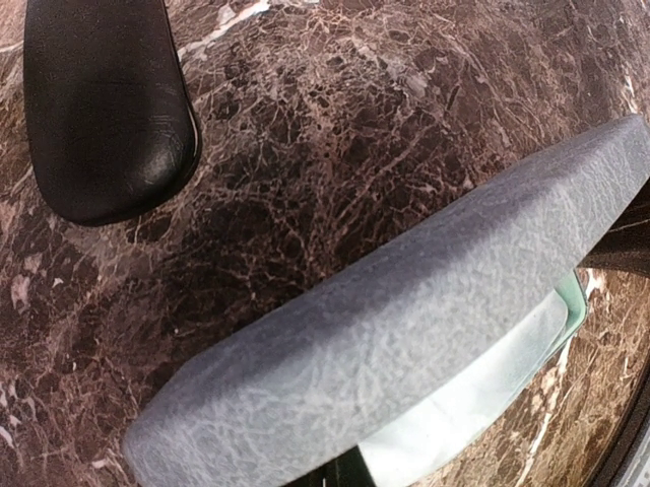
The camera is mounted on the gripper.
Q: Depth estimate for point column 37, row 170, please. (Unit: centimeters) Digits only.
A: 9
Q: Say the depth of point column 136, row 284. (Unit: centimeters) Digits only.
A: 12
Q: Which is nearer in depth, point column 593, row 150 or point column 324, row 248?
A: point column 593, row 150
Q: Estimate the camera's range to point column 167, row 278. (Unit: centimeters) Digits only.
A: 12
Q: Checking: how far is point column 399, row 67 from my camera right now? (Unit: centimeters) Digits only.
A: 15
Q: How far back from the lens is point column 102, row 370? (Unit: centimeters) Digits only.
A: 12
